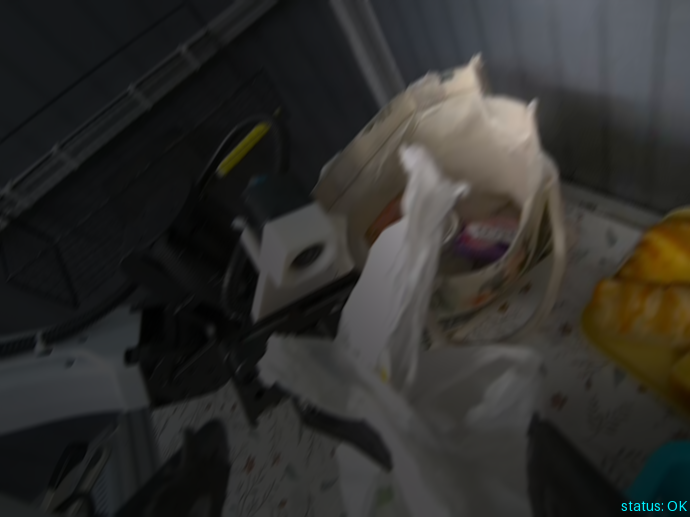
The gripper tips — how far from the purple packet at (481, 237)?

36.7 cm.

